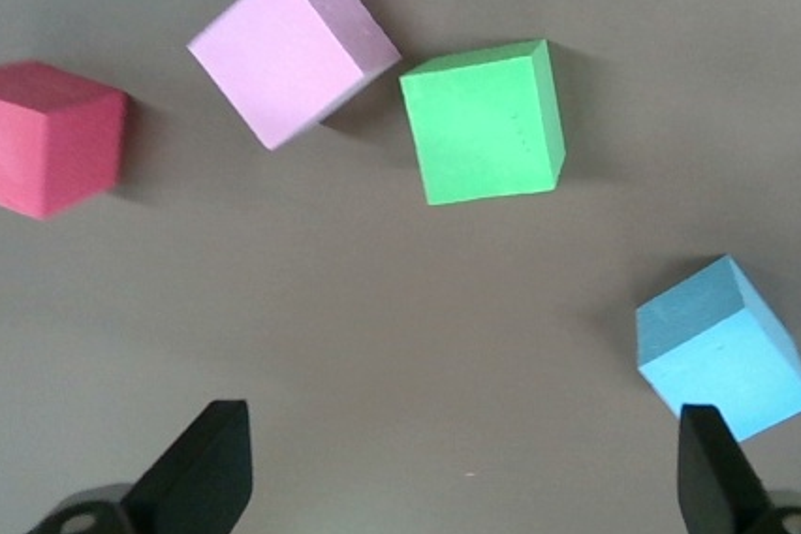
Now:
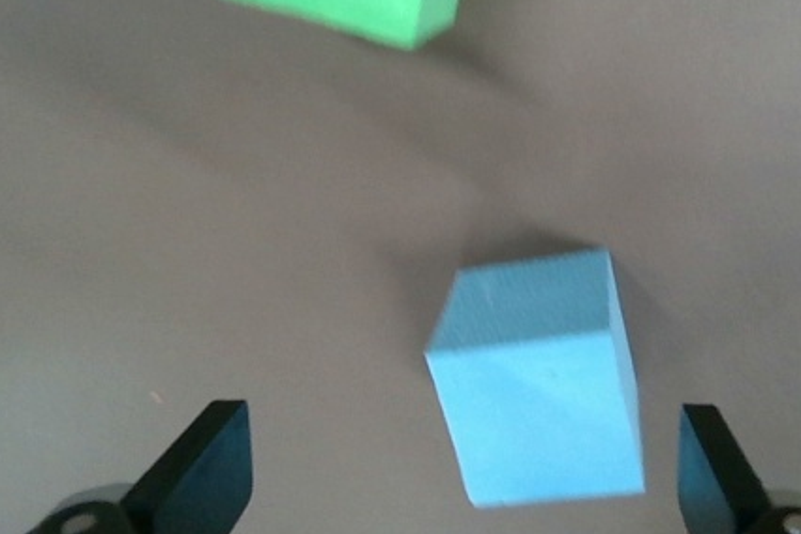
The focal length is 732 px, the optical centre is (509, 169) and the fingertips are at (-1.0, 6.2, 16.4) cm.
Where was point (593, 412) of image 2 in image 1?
[760, 364]
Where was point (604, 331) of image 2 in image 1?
[744, 309]
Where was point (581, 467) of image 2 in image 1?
[771, 403]
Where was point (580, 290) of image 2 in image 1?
[718, 288]
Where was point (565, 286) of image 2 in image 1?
[707, 289]
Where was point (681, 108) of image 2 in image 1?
[734, 144]
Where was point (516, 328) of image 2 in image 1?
[688, 329]
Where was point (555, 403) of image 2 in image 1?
[733, 367]
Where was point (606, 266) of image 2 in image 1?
[730, 265]
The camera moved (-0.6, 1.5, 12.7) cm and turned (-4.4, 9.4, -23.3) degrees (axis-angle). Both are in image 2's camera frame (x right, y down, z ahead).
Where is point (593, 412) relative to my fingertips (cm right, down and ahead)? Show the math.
Same point in image 1: (760, 364)
Lens distortion: small
With the camera's turn undone = (760, 364) rotated by (4.4, -9.4, 23.3) degrees = (551, 356)
Parallax in y = 356 - 412 = -56 px
Pixels from centre = 356 - 169 = 187 px
Depth = (focal length * move down - pixels from centre * move ahead) / parallax = (732 * 1.5 - 187 * 12.7) / (-56) = (1098 - 2374.9) / (-56) = -1276.9 / (-56) = 22.8 cm
Right of the camera = (x - centre x) * depth / focal length = (593 - 509) * 22.8 / 732 = 2.6 cm
Down from the camera = (y - centre y) * depth / focal length = (412 - 169) * 22.8 / 732 = 7.6 cm
Offset = (right, down, depth) - fingertips = (2.6, 7.6, 22.8) - (-1.0, 6.2, 16.4) = (3.6, 1.4, 6.4) cm
Between the fingers? no
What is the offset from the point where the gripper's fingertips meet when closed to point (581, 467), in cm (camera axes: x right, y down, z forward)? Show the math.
Same point in image 1: (771, 403)
Lens distortion: small
With the camera's turn undone = (771, 403) rotated by (4.4, -9.4, 23.3) degrees = (546, 393)
Parallax in y = 393 - 467 = -74 px
Pixels from centre = 393 - 169 = 224 px
Depth = (focal length * move down - pixels from centre * move ahead) / parallax = (732 * 1.5 - 224 * 12.7) / (-74) = (1098 - 2844.8) / (-74) = -1746.8 / (-74) = 23.6 cm
Right of the camera = (x - centre x) * depth / focal length = (581 - 509) * 23.6 / 732 = 2.3 cm
Down from the camera = (y - centre y) * depth / focal length = (467 - 169) * 23.6 / 732 = 9.6 cm
Offset = (right, down, depth) - fingertips = (2.3, 9.6, 23.6) - (-1.0, 6.2, 16.4) = (3.3, 3.4, 7.2) cm
Between the fingers? no
